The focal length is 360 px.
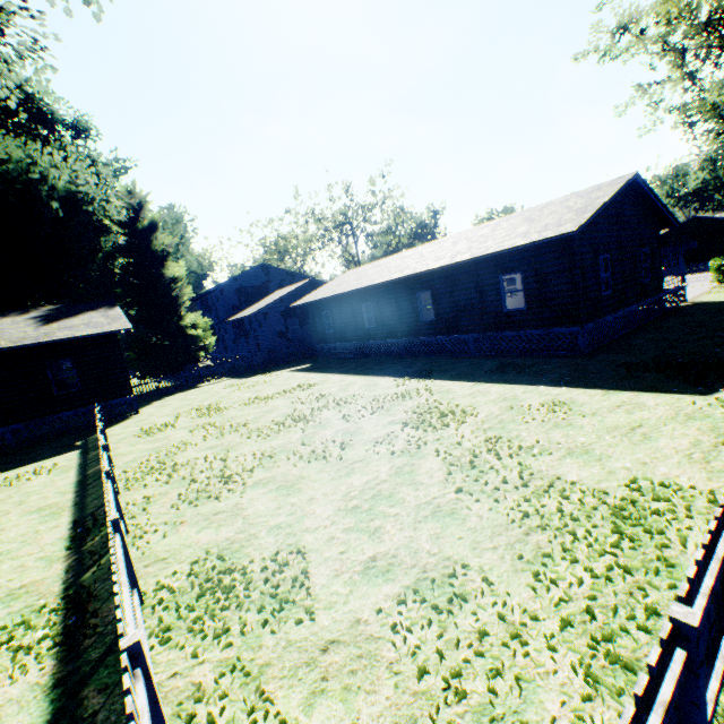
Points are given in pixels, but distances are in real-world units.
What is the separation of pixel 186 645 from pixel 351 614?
73.6 inches

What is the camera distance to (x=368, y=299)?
23.1 metres

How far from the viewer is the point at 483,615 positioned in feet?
12.1

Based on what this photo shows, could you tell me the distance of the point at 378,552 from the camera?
195 inches

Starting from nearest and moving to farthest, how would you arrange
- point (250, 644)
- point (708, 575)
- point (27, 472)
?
point (708, 575)
point (250, 644)
point (27, 472)

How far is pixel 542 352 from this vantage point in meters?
15.1

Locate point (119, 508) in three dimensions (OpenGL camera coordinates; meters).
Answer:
(-4.46, -2.69, -6.66)

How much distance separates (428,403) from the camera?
1116 cm

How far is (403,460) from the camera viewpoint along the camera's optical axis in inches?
300

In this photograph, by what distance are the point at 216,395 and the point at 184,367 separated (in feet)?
37.9

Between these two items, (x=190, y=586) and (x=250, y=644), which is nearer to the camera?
(x=250, y=644)

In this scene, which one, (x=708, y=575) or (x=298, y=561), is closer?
(x=708, y=575)

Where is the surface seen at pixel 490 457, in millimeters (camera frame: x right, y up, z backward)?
(2498, -1860, -7043)

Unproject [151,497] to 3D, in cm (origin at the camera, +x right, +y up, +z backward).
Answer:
(-478, -306, -820)

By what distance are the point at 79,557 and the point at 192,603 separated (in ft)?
10.4

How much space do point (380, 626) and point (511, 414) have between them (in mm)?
6543

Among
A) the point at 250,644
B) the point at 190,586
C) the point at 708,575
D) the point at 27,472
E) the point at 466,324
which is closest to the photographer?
the point at 708,575

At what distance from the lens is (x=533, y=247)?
14.3m

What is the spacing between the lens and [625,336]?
1566cm

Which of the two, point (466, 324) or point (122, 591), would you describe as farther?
point (466, 324)

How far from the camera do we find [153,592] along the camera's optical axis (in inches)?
197

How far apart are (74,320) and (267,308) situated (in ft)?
46.2

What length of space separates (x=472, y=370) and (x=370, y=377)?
4869 millimetres
